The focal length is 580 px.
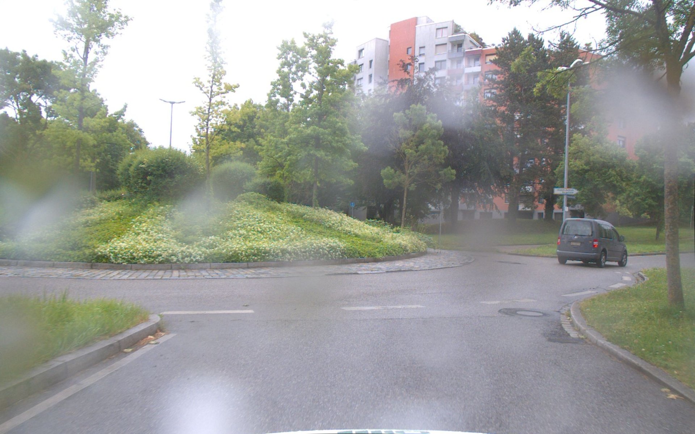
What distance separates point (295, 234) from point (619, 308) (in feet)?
36.6

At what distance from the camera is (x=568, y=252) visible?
23.0 m

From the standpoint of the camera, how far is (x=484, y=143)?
5667 centimetres

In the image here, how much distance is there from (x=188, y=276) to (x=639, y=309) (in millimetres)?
9539

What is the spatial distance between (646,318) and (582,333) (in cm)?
97

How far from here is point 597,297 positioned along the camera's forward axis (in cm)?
1123

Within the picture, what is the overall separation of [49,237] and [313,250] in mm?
7614

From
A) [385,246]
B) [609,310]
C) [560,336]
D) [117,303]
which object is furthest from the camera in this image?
[385,246]

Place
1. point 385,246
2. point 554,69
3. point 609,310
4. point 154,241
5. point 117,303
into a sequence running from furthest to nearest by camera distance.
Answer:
point 385,246 > point 154,241 > point 554,69 > point 609,310 > point 117,303

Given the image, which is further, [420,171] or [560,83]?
[420,171]

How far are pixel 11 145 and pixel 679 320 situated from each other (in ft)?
146

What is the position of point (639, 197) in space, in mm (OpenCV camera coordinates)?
(23426, -1233, 47862)

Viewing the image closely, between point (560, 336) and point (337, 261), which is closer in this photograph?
point (560, 336)

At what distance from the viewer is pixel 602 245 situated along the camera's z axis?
22824 mm

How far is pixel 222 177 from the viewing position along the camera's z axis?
26105 millimetres

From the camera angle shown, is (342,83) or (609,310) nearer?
(609,310)

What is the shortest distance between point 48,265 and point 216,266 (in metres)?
4.30

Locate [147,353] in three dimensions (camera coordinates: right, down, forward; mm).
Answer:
(-2229, 1450, 6348)

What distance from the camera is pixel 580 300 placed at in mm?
10969

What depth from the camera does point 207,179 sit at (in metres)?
22.9

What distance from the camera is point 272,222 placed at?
1984cm

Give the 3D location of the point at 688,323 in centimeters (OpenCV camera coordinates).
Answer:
(453, 142, 790)

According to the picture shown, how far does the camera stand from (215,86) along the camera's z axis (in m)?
20.5
